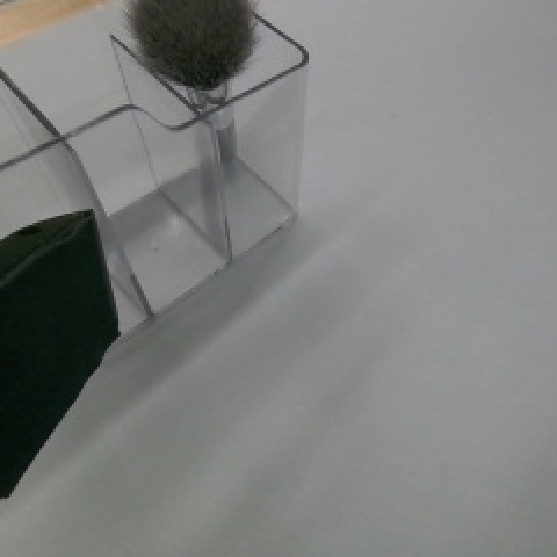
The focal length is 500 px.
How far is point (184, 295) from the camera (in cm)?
21.2
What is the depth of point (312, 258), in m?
0.230
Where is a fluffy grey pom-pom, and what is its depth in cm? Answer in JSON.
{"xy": [193, 33], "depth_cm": 10.7}
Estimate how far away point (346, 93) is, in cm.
29.1
